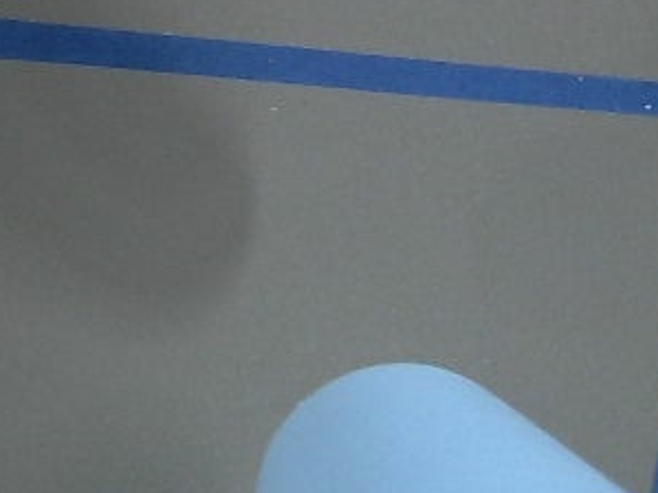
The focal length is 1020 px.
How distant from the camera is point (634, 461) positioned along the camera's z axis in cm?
33.7

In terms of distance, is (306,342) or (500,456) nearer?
(500,456)

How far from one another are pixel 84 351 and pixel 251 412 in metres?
0.052

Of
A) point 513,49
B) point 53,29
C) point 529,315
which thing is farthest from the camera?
point 529,315

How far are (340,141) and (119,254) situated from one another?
68 mm

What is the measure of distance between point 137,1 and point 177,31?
0.013 m

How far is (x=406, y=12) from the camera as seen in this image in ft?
0.921

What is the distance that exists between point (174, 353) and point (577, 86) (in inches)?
5.41

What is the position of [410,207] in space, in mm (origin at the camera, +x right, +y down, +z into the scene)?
(23, -11, 294)

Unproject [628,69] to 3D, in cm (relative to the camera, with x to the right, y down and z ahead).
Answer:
(8.6, -5.2, 30.5)

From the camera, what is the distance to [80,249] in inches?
10.56

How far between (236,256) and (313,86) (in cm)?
5.1

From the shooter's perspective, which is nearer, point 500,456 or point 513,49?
point 500,456

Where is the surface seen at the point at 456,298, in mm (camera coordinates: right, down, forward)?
(36, 15, 305)

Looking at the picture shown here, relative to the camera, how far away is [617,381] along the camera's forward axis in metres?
0.328

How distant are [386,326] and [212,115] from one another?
8.0 cm

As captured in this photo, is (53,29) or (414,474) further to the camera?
(53,29)

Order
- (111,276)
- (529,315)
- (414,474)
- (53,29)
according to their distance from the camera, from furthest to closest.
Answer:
(529,315) > (111,276) > (53,29) > (414,474)

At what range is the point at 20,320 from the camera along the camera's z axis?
26.8 centimetres

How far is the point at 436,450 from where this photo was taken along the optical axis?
0.171m

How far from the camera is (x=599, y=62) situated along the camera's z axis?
0.302m

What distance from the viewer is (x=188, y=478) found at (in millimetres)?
293

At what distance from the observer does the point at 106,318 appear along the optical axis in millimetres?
275
